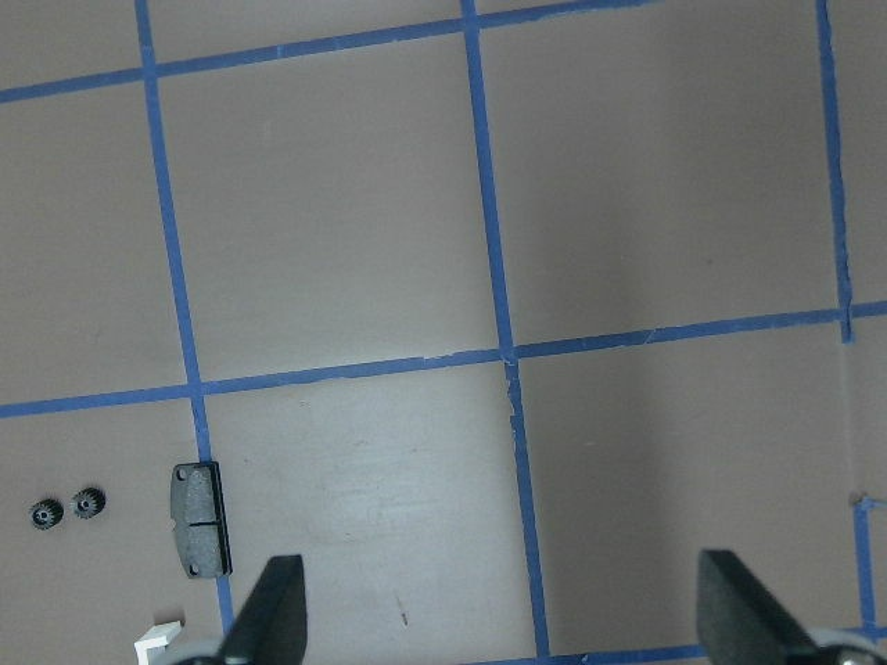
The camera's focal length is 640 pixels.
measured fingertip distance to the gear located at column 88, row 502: 44.6 cm
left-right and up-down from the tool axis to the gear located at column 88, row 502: left by 29.1 cm and down by 10.8 cm
